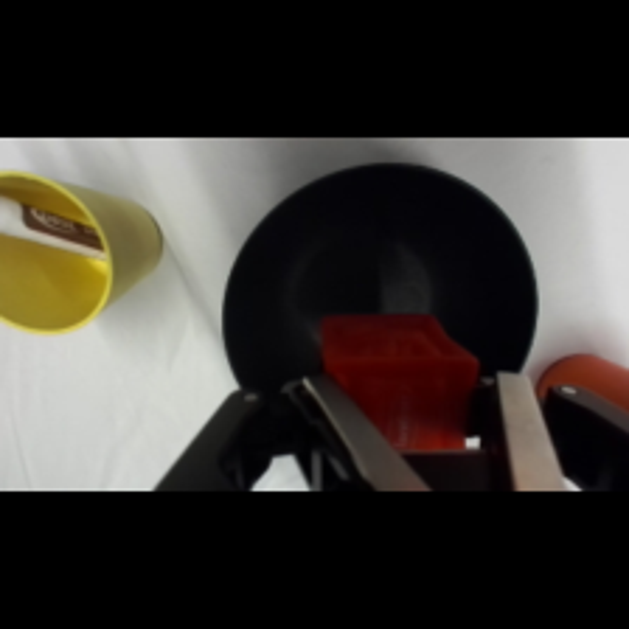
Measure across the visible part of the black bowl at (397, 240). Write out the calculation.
Physical size ≈ 16.4 cm
Opposite edges: (230, 286), (529, 263)
Apparent size = √((529 − 230)² + (286 − 263)²) = 300 px
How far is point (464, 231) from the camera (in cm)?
20.2
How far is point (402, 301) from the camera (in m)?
0.25
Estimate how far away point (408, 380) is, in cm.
12.0
